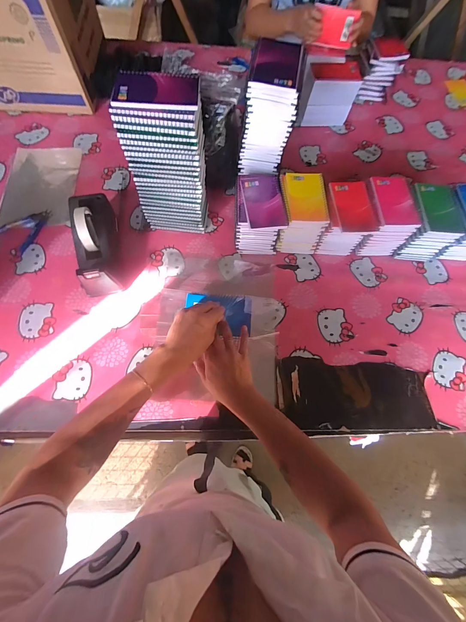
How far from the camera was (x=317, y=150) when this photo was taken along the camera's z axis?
80.6 centimetres

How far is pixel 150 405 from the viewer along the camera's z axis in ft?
1.752

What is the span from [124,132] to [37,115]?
2.011 ft

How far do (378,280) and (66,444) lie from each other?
2.235 feet

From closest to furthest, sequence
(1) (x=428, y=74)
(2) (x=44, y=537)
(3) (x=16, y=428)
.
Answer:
(2) (x=44, y=537), (3) (x=16, y=428), (1) (x=428, y=74)

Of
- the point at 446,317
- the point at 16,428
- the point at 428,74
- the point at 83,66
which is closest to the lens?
the point at 16,428

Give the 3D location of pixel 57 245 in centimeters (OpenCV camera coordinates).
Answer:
(-41.6, -15.6, 64.8)

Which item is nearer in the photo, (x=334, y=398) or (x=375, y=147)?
(x=334, y=398)

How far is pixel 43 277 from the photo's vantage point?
620 mm

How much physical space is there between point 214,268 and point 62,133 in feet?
2.036

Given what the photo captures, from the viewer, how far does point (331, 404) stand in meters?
0.556

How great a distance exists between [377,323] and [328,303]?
0.383 feet

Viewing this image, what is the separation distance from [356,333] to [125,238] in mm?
580

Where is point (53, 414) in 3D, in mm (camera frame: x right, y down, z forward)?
(-343, 198, 523)

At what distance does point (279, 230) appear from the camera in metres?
0.606

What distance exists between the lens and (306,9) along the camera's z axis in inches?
31.69

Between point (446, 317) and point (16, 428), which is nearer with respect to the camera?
point (16, 428)

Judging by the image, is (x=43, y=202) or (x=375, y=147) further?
(x=375, y=147)

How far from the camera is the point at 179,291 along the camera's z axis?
0.619 metres

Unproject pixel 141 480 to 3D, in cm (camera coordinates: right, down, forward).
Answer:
(-42.3, 78.1, 126.6)

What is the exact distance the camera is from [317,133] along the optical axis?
84.0cm

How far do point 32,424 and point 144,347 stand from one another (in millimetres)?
244

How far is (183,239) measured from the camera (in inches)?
26.60
